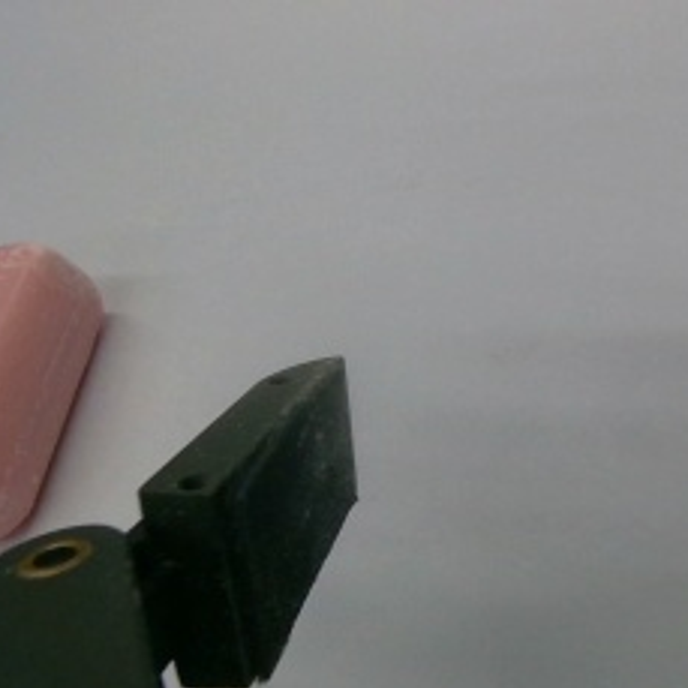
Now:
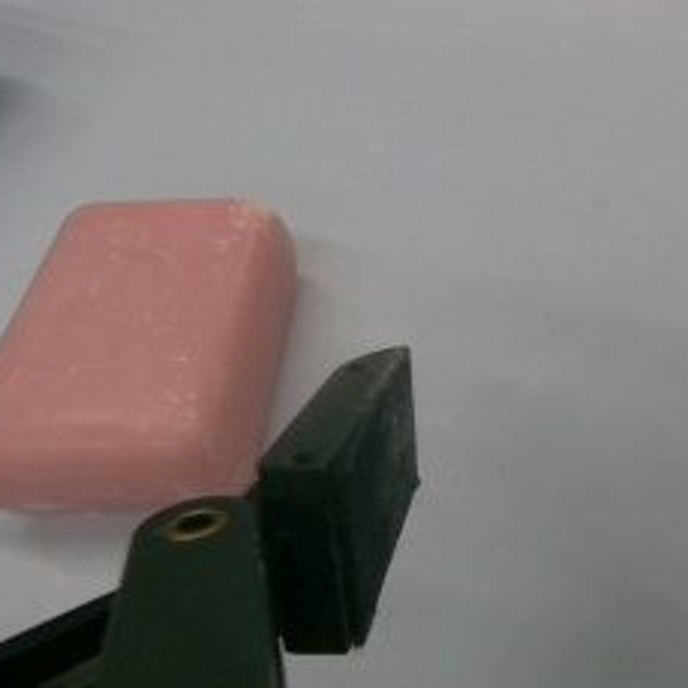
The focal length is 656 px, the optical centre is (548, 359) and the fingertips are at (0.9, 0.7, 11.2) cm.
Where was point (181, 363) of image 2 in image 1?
out of view
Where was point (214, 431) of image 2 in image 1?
out of view
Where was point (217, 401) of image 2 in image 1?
out of view
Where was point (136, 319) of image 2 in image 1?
out of view
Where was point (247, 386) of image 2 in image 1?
[12, 415]
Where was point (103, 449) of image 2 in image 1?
out of view
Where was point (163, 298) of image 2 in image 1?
out of view
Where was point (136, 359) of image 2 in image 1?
out of view
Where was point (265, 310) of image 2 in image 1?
[41, 343]
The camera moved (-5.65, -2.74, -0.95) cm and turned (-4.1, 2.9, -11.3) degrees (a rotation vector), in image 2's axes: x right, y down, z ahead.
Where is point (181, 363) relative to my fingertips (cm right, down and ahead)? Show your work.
In image 1: out of view, so can't triangulate
Estimated depth ≈ 13.3 cm
Right of the camera = (x - centre x) · depth / focal length = (181 - 548) · 13.3 / 656 = -7.4 cm
Down from the camera = (y - centre y) · depth / focal length = (363 - 359) · 13.3 / 656 = 0.1 cm
From the fingertips = (right, down, depth) - fingertips = (-7.4, 0.1, 13.3) - (0.9, 0.7, 11.2) = (-8.3, -0.6, 2.1) cm
Would the fingertips close on that exact spot? no
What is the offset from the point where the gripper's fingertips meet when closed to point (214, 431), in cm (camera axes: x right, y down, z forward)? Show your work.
In image 1: out of view, so can't triangulate
Estimated depth ≈ 12.9 cm
Right of the camera = (x - centre x) · depth / focal length = (214 - 548) · 12.9 / 656 = -6.6 cm
Down from the camera = (y - centre y) · depth / focal length = (431 - 359) · 12.9 / 656 = 1.4 cm
From the fingertips = (right, down, depth) - fingertips = (-6.6, 1.4, 12.9) - (0.9, 0.7, 11.2) = (-7.5, 0.7, 1.7) cm
Would the fingertips close on that exact spot? no
